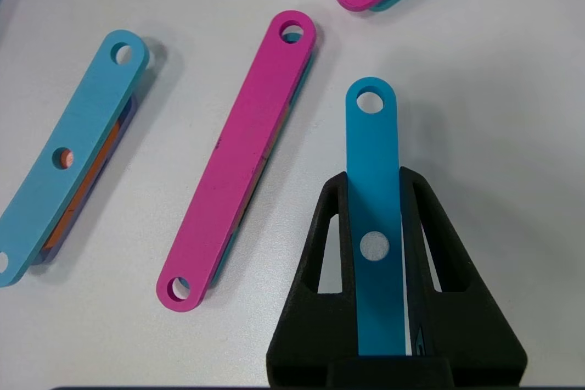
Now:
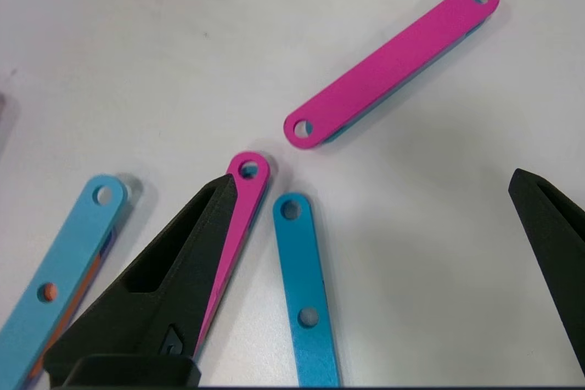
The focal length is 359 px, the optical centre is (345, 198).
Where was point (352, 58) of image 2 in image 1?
out of view
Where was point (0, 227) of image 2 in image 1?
[13, 89]
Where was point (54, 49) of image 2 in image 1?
out of view
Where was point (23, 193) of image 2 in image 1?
[37, 53]
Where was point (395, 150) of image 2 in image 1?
[468, 23]
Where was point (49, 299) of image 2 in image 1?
[64, 165]
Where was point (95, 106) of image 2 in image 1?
out of view
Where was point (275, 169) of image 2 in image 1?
[321, 37]
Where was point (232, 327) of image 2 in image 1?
[262, 216]
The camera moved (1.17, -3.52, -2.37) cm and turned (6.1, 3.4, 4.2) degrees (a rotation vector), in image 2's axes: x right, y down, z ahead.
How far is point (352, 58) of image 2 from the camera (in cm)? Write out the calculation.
Same point in image 1: out of view, so can't triangulate
Depth by eye ≈ 18.9 cm
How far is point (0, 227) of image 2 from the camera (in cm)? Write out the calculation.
Same point in image 1: (13, 89)
Lens distortion: small
Corrected for the turn = (13, 89) rotated by (-6.1, -3.4, -4.2) degrees = (-26, 150)
Shift in y = 150 − 227 = -77 px
Pixels from centre = 150 − 198 = -48 px
Depth = (focal length × move down − pixels from centre × move ahead) ÷ shift = (359 × (-3.52) − (-48) × (-2.37)) ÷ (-77) = (-1263.68 − 113.76) ÷ (-77) = -1377.44 ÷ (-77) = 17.9 cm
